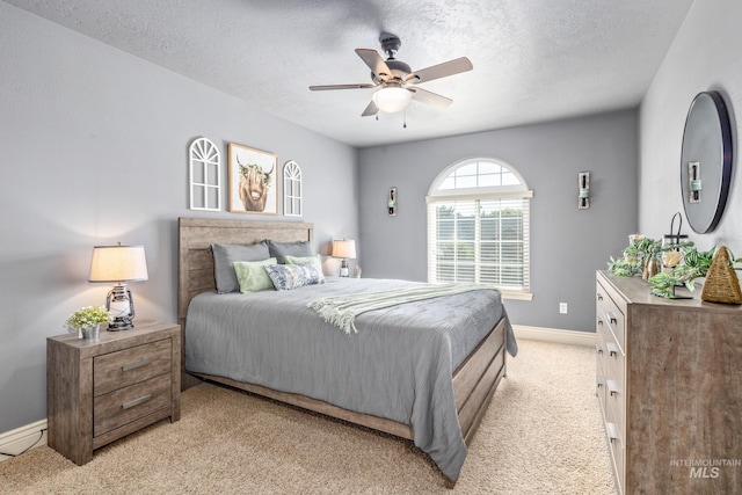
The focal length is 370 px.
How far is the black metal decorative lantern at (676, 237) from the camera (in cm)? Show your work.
Endpoints: (681, 213), (662, 269)
Actual span ≈ 29.6 cm
Span in pixels = √((681 - 662)² + (269 - 213)²) = 59 px
Distance from the camera = focal length × actual span / span in pixels = 370 × 29.6 / 59 = 185.6 cm
